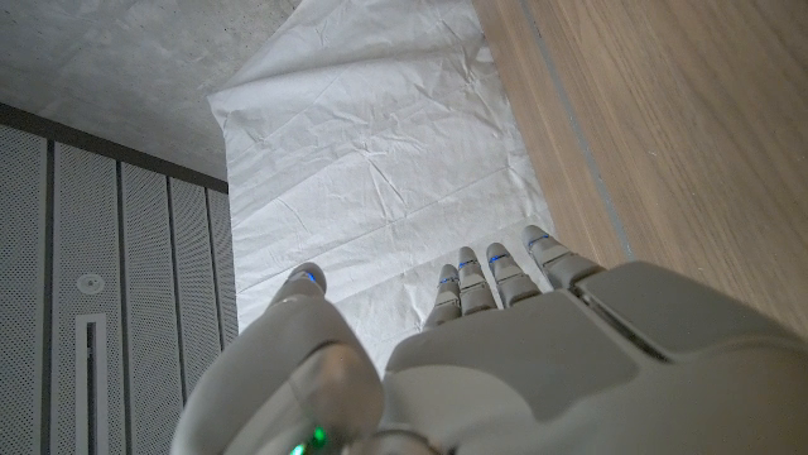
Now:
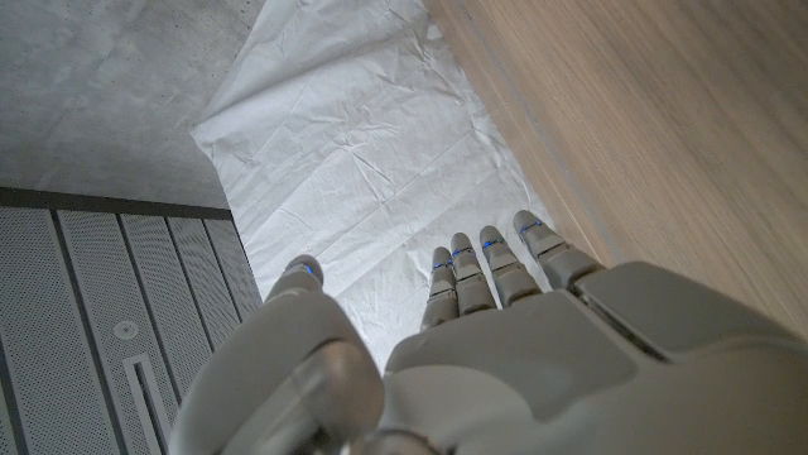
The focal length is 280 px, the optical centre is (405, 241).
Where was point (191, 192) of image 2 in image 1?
[200, 159]
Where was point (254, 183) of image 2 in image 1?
[259, 166]
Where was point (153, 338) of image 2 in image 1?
[117, 299]
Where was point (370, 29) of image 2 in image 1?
[417, 36]
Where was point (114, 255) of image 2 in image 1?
[101, 203]
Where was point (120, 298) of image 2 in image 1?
[94, 249]
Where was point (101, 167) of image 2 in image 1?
[112, 110]
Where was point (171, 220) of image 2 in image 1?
[173, 181]
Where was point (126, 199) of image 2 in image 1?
[132, 148]
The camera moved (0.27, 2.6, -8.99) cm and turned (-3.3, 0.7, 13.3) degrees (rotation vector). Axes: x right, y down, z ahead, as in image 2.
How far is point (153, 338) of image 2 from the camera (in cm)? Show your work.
Match in image 1: (117, 299)
Lens distortion: small, but non-square pixels can throw off triangulation
Depth ≈ 120.7 cm
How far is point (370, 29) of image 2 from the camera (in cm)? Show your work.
Match in image 1: (417, 36)
Lens distortion: small, but non-square pixels can throw off triangulation
Depth ≈ 78.1 cm
